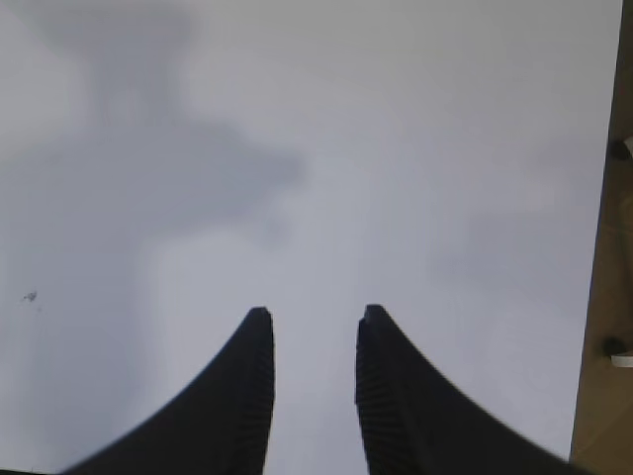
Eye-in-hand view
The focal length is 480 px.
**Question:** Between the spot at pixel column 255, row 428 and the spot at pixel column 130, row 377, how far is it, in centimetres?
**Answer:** approx. 23.6 cm

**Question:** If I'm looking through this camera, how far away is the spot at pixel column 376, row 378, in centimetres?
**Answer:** approx. 9.5 cm

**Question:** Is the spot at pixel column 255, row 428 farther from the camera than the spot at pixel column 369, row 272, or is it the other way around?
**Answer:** the spot at pixel column 369, row 272

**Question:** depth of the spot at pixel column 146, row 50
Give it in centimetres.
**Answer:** approx. 31.3 cm

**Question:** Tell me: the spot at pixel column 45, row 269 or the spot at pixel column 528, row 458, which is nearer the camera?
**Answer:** the spot at pixel column 528, row 458

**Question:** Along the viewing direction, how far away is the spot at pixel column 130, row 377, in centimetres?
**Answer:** approx. 29.5 cm

